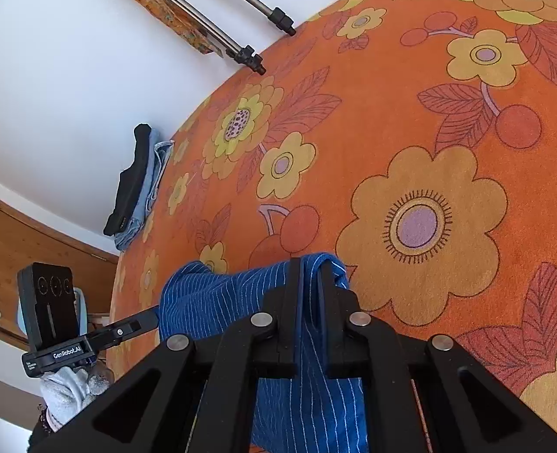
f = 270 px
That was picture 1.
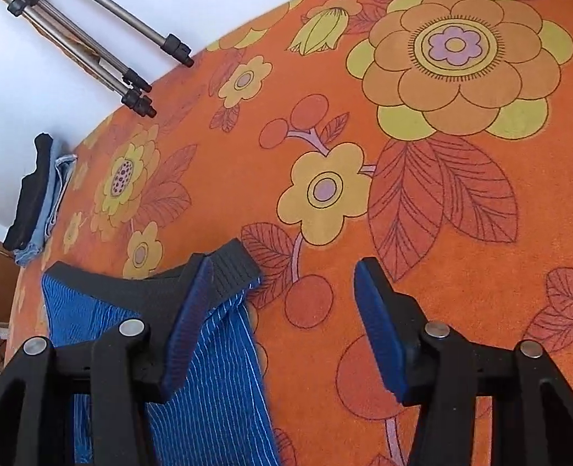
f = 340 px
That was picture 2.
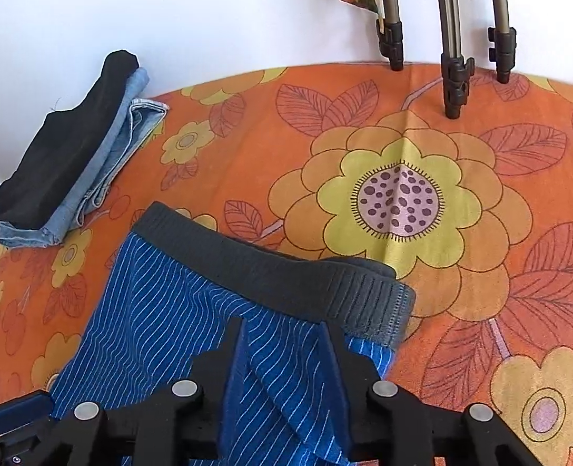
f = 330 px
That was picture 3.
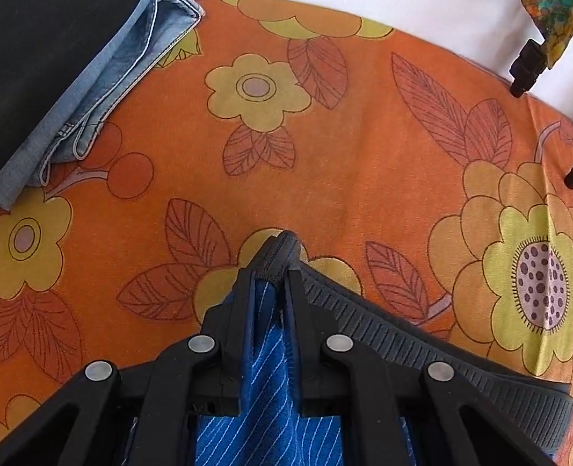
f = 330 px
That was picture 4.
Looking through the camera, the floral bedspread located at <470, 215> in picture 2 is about 0.159 metres away.
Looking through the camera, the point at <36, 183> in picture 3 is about 0.292 metres away.
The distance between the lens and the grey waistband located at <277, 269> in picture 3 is 0.173 metres.
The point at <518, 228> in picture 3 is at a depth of 0.155 metres.
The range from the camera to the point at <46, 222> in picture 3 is 0.252 metres.
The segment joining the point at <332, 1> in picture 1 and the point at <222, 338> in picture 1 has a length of 0.451 metres.
